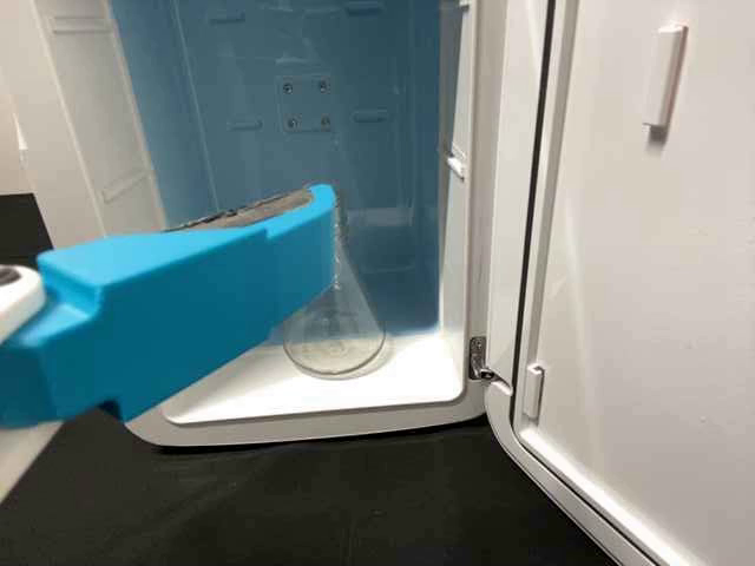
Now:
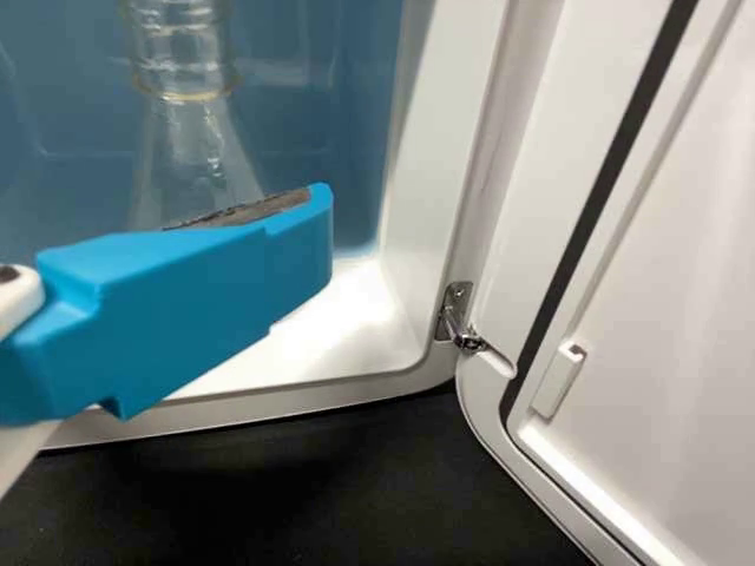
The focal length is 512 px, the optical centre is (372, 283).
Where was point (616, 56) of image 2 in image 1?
[516, 206]
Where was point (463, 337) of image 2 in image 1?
[481, 371]
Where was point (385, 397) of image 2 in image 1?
[441, 423]
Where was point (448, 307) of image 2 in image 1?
[473, 354]
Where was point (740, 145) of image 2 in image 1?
[571, 243]
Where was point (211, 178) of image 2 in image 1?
[332, 282]
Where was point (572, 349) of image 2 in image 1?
[535, 368]
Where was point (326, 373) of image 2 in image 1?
[399, 401]
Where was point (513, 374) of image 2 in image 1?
[511, 392]
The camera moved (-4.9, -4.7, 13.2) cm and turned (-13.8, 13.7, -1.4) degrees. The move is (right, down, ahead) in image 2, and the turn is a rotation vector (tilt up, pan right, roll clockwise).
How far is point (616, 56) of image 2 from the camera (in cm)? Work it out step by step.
Same point in image 1: (516, 206)
Lens distortion: small
Without the rotation = (516, 206) rotated by (13.8, -13.7, 1.4) degrees = (398, 80)
Shift in x = 398 - 616 = -218 px
Pixels from centre = 398 - 372 = 26 px
Depth = (focal length * move right - pixels from centre * move ahead) / shift = (512 * (-4.9) - 26 * 13.2) / (-218) = (-2508.8 - 343.2) / (-218) = -2852 / (-218) = 13.1 cm
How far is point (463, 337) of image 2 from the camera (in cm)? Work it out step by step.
Same point in image 1: (481, 371)
Lens distortion: small
Without the rotation = (481, 371) rotated by (13.8, -13.7, 1.4) degrees = (355, 247)
Shift in x = 355 - 463 = -108 px
Pixels from centre = 355 - 372 = -17 px
Depth = (focal length * move right - pixels from centre * move ahead) / shift = (512 * (-4.9) - (-17) * 13.2) / (-108) = (-2508.8 - (-224.4)) / (-108) = -2284.4 / (-108) = 21.2 cm
